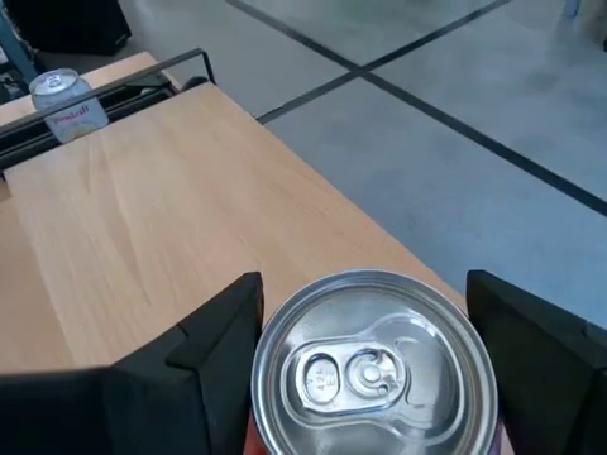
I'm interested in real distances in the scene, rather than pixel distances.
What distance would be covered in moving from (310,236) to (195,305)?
0.084 m

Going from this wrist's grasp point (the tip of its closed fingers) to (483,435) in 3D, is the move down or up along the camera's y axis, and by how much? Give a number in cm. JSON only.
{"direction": "down", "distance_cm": 2.1}

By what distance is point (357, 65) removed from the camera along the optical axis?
2130 mm

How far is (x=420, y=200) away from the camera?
1.468 m

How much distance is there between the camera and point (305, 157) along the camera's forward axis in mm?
1698

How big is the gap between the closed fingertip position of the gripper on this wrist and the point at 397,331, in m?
0.020

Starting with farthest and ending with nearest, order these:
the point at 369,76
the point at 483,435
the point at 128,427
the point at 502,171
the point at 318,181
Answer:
the point at 369,76 → the point at 502,171 → the point at 318,181 → the point at 483,435 → the point at 128,427

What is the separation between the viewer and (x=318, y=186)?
30.4 cm

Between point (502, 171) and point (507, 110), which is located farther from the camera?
point (507, 110)

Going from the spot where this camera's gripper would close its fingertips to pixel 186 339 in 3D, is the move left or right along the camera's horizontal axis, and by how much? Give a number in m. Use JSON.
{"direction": "left", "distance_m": 0.036}

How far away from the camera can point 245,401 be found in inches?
3.54

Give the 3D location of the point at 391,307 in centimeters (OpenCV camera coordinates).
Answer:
(2.0, 1.8, 9.3)

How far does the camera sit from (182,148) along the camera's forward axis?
1.153ft

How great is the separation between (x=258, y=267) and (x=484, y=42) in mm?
2361

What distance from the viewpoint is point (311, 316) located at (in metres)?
0.093

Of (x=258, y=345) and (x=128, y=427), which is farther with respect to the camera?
(x=258, y=345)

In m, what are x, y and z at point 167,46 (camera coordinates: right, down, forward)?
(-0.818, -1.096, 2.516)

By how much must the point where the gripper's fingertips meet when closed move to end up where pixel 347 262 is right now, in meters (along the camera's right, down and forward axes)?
(0.012, 0.003, 0.149)

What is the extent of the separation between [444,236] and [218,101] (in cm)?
111.7

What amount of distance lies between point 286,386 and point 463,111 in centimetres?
191.2

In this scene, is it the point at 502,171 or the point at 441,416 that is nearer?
the point at 441,416

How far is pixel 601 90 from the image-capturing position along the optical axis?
5.817 feet

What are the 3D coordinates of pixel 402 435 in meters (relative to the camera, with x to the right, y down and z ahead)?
(0.019, 0.040, 0.077)

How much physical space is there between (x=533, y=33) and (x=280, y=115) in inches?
58.24

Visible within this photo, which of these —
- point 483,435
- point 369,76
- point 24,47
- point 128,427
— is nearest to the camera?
point 128,427

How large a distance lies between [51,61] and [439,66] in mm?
2267

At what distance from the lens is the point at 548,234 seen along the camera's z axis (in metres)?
1.310
